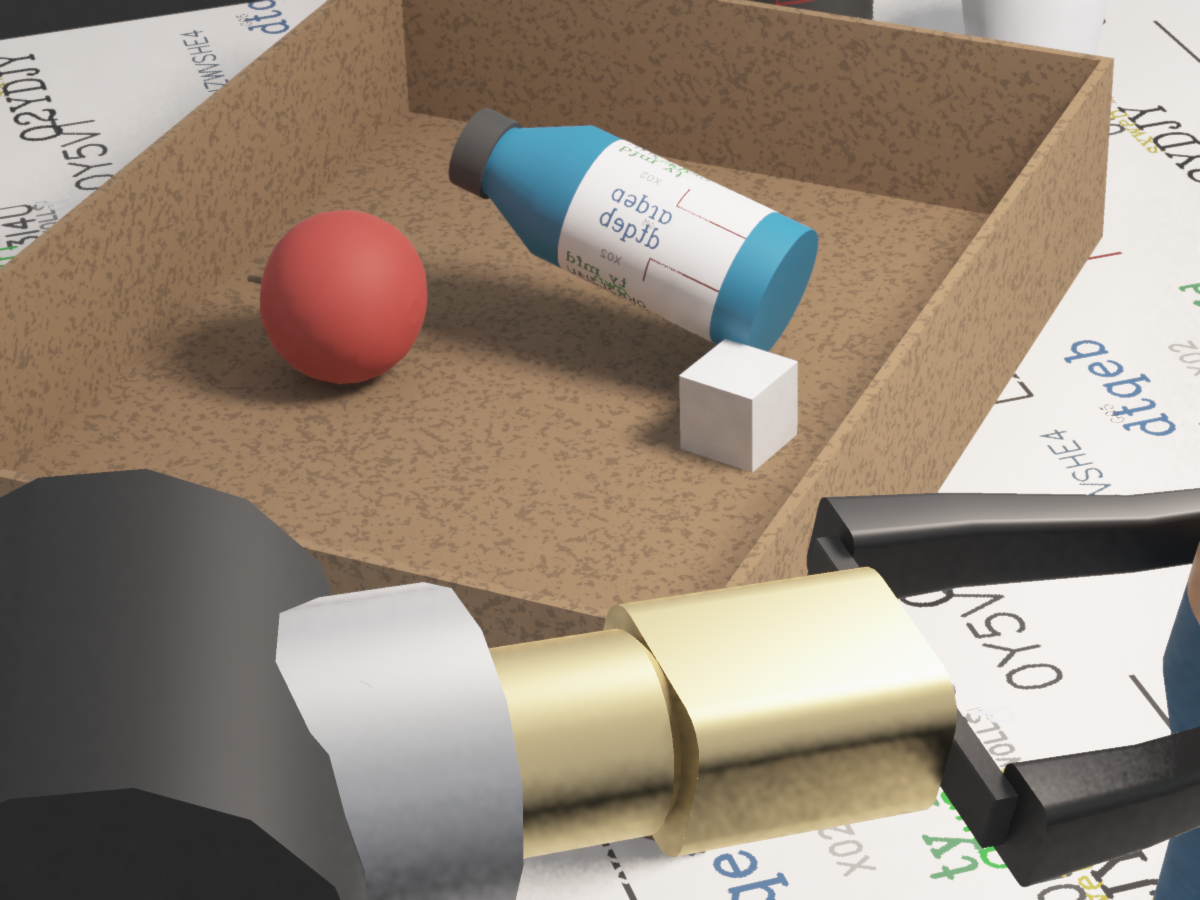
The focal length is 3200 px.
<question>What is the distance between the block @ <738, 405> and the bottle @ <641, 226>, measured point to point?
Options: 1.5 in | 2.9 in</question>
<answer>2.9 in</answer>
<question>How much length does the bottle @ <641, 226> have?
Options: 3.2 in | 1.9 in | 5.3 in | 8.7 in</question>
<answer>5.3 in</answer>
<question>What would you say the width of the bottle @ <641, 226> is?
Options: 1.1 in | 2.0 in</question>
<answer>2.0 in</answer>
